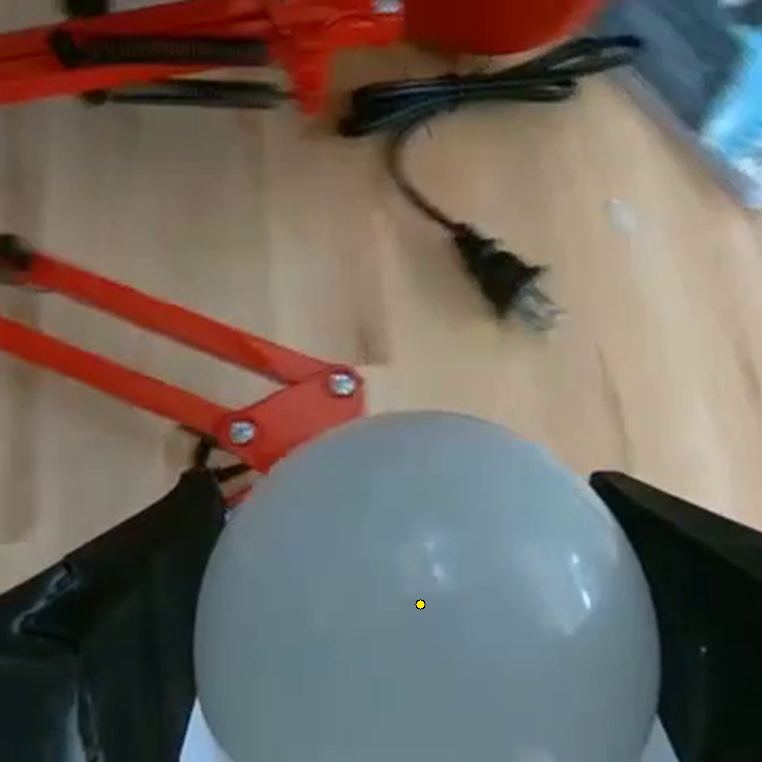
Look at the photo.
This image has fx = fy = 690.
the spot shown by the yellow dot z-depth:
7.5 cm.
